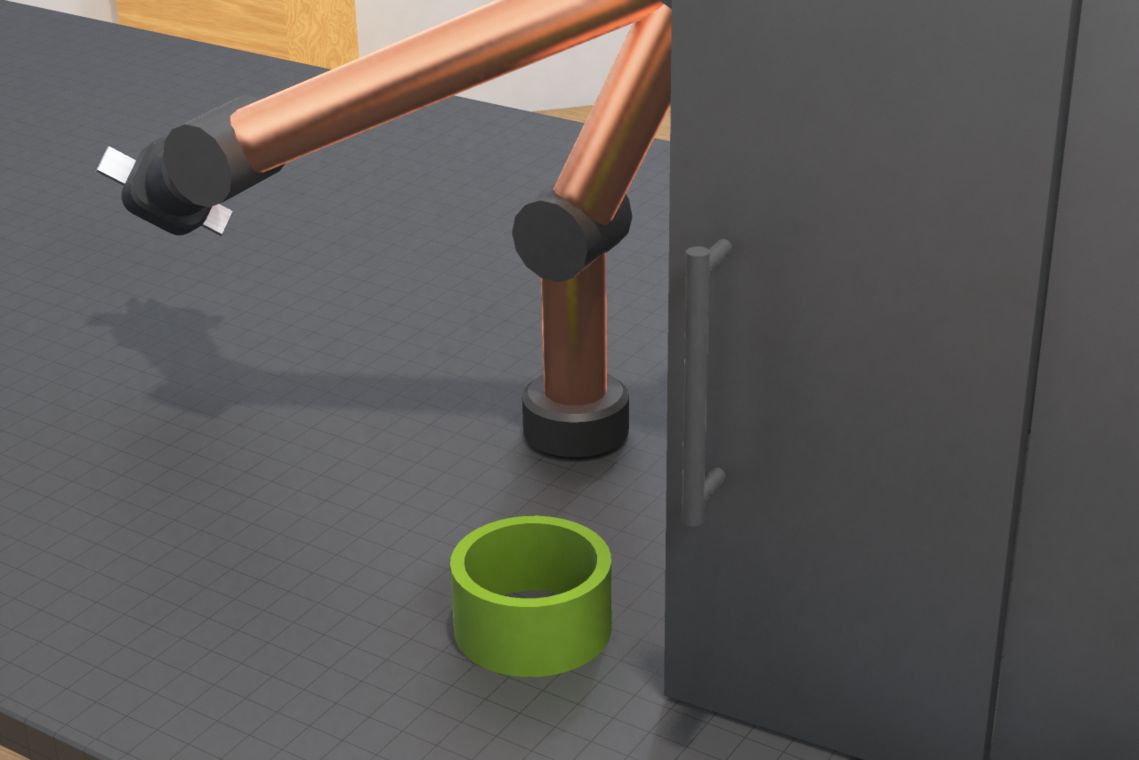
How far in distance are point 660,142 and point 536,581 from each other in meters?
0.735

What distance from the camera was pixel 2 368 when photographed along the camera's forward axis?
1369mm

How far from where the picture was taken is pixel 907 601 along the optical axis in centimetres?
90.9

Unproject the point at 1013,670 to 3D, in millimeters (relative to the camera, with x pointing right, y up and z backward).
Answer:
(218, -142, -907)

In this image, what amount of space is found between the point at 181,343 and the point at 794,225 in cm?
68.3

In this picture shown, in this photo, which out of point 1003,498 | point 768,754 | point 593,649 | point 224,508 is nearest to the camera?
point 1003,498

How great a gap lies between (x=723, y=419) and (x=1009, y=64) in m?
0.237

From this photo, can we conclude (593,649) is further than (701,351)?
Yes

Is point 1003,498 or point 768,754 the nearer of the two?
point 1003,498

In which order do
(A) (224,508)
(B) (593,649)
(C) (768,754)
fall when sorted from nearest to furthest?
(C) (768,754) → (B) (593,649) → (A) (224,508)

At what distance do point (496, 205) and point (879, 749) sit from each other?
782 millimetres

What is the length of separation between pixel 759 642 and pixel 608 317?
0.503 m

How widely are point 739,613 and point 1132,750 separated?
0.205m

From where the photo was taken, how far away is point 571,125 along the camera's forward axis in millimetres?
1792

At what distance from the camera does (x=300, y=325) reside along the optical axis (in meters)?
1.424

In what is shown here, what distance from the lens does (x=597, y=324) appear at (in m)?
1.215

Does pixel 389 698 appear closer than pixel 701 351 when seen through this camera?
No

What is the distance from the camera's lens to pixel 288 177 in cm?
168.6

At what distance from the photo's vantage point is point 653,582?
1.116 metres

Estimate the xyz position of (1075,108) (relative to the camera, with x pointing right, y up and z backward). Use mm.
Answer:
(210, 113, -768)

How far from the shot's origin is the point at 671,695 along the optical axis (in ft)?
3.324

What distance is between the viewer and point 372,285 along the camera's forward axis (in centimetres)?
148.5

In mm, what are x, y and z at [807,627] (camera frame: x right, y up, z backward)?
(122, -127, -946)
